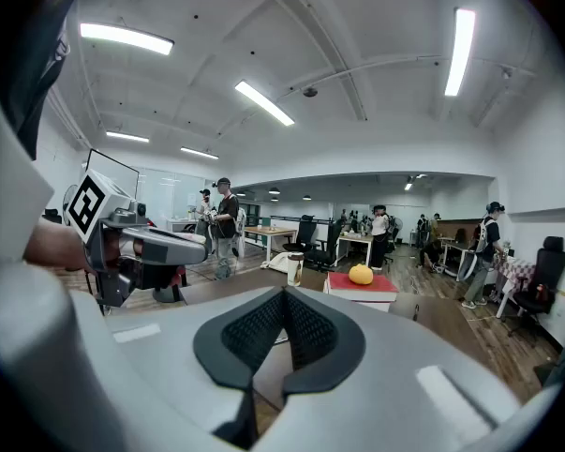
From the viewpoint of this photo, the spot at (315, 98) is 7.4 ft away.
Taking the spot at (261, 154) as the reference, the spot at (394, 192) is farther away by 2.3 ft.
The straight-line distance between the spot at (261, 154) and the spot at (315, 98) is 7.7 ft.
